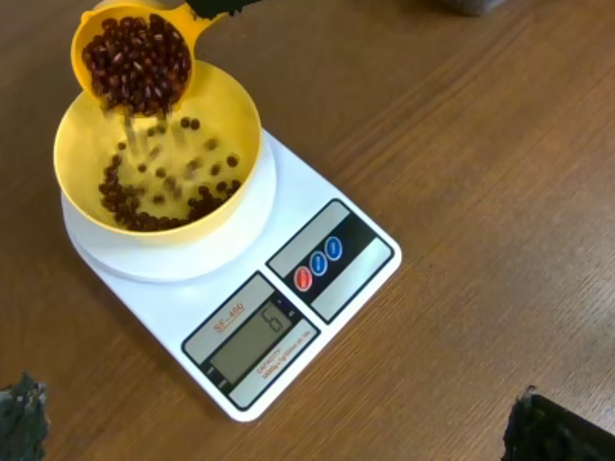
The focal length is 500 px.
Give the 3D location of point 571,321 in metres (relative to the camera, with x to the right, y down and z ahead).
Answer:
(0.173, 0.060, 0.335)

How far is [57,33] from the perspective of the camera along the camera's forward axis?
1.402 feet

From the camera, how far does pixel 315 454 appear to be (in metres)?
0.295

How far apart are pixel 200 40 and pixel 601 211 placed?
343mm

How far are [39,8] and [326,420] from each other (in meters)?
0.428

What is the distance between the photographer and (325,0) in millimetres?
449

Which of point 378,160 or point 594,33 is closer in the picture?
point 378,160

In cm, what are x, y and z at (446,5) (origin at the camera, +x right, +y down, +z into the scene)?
(12.2, -19.8, 44.8)

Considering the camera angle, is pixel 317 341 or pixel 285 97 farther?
pixel 285 97

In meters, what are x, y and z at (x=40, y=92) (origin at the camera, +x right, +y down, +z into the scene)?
(-0.219, -0.113, 0.400)

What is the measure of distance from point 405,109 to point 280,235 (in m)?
0.155

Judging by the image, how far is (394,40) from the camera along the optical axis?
0.430 m

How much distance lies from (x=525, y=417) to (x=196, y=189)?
0.257 meters

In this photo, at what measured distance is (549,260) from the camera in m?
0.352

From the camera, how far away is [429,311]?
0.334 m

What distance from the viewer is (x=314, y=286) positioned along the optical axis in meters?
0.319

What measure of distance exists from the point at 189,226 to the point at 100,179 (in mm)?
86

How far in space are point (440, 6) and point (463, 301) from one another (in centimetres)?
26.9

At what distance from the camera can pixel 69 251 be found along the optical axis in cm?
34.3

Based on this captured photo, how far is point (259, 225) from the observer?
0.320 m

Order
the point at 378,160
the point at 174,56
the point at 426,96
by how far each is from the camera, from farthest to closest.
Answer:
the point at 426,96 → the point at 378,160 → the point at 174,56

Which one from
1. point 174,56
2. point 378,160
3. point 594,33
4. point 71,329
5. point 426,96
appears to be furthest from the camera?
point 594,33
